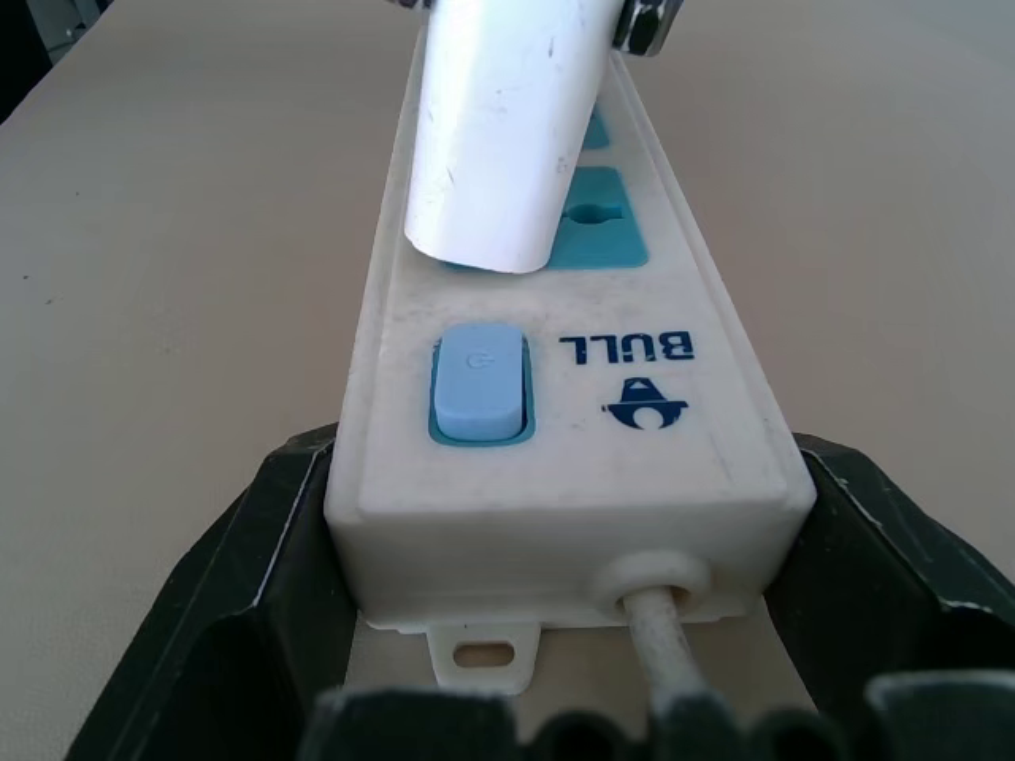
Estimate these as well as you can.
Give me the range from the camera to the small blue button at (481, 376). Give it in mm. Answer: 76 mm or so.
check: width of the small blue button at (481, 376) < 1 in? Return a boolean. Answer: true
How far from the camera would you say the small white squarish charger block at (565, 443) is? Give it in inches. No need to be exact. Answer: It's 3 in away.
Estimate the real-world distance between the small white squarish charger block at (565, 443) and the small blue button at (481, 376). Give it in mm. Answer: It comes to 13 mm.
